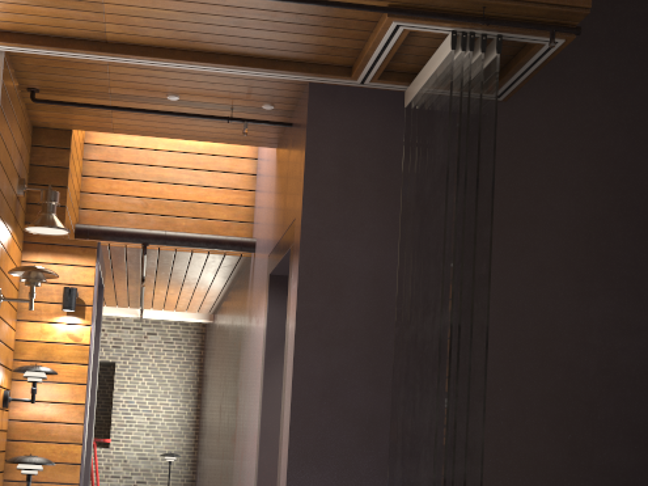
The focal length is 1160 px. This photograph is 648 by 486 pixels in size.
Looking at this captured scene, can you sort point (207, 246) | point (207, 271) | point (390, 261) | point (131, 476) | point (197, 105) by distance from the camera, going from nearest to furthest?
point (390, 261)
point (197, 105)
point (207, 246)
point (207, 271)
point (131, 476)

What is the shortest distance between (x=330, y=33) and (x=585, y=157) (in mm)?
1862

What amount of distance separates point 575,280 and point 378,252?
1168 mm

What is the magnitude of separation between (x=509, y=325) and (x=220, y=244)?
3167 mm

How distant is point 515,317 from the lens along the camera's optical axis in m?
6.66

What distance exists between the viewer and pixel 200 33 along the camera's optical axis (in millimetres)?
6033

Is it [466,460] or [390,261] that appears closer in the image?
[466,460]

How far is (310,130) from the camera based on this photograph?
6649 mm

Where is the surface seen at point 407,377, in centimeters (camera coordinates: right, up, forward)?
(43, -69, 591)

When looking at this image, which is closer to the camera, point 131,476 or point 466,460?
point 466,460

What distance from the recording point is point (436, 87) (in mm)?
5841

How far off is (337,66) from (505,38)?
108 cm

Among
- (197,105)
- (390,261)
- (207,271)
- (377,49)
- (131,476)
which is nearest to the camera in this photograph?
(377,49)

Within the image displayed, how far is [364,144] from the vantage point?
669 cm

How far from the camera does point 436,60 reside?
5866mm

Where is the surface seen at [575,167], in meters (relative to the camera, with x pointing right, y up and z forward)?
(1.47, 0.44, 6.87)

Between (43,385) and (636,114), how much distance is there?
164 inches

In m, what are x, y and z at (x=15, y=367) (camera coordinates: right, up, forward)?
(-2.07, -0.83, 7.69)

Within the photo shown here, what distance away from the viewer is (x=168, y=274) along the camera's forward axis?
421 inches

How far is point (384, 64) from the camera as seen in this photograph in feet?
20.3

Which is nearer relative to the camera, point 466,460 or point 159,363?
point 466,460

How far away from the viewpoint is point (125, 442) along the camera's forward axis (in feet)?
50.3

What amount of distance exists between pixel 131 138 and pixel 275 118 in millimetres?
2390
